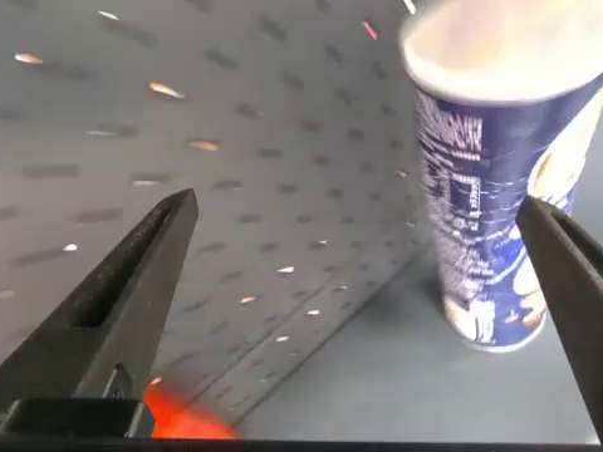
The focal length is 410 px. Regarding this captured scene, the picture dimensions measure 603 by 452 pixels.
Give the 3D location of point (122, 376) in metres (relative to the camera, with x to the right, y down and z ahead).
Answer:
(-0.036, 0.031, 0.085)

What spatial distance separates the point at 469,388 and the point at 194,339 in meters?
0.176

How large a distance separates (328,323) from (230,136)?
0.550 feet

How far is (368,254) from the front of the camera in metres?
0.285

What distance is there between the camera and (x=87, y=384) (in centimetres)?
7.2

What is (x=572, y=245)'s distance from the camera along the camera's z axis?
9.8 cm

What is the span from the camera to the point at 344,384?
280mm

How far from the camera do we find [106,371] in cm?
7.8

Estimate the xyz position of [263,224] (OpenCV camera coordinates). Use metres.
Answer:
(-0.020, -0.001, 0.217)

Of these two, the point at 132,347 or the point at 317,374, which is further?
the point at 317,374

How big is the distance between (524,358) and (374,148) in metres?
0.173

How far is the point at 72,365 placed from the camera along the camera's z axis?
2.87 inches

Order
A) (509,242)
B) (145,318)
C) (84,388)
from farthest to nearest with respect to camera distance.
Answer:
(509,242), (145,318), (84,388)

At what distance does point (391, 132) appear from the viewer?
0.788 ft

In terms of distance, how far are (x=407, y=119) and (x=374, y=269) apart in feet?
0.361

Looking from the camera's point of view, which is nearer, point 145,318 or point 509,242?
point 145,318

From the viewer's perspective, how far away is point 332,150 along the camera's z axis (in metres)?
0.220

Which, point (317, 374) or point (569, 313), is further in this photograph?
point (317, 374)

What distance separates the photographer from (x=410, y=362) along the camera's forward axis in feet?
0.910

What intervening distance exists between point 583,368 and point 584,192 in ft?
1.024

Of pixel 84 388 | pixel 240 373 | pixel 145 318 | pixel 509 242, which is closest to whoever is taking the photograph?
pixel 84 388

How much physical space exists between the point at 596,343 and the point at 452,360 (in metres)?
0.200

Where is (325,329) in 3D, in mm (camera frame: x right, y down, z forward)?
(18, 76, 297)
